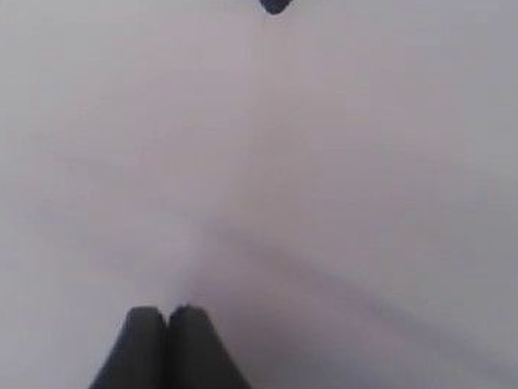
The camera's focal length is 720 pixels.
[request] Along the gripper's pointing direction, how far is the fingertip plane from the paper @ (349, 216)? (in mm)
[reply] 30 mm
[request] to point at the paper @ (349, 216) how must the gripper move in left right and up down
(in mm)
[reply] right by 37 mm, up by 13 mm
